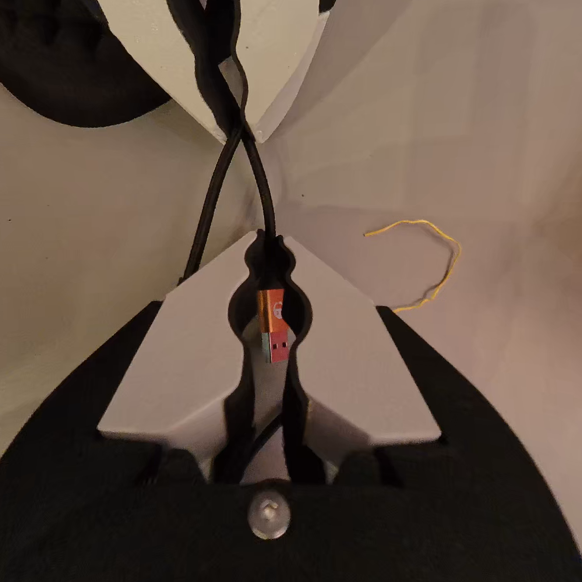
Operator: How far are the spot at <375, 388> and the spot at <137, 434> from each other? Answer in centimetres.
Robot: 4.7
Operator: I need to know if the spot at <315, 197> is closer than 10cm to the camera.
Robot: no
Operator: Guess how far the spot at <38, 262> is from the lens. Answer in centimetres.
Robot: 14.3
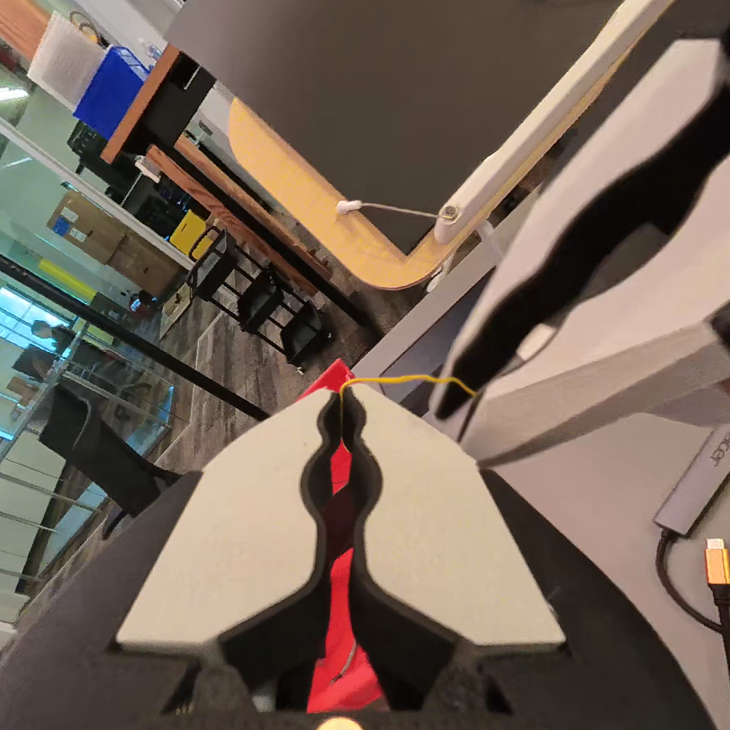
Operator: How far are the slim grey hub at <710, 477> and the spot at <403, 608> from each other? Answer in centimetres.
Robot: 31.2
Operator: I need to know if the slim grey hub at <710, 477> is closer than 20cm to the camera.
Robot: no
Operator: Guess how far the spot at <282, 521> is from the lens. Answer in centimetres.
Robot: 7.8
